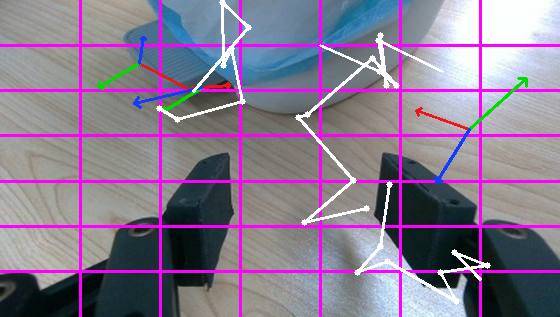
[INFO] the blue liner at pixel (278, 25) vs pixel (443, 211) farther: the blue liner at pixel (278, 25)
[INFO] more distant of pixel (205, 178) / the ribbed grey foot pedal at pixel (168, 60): the ribbed grey foot pedal at pixel (168, 60)
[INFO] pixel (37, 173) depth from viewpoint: 15.3 cm
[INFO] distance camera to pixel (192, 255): 7.0 cm
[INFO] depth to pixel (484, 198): 13.9 cm
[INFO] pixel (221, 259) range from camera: 12.5 cm
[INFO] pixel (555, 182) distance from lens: 14.3 cm
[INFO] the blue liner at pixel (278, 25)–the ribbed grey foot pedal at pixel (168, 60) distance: 7.3 cm
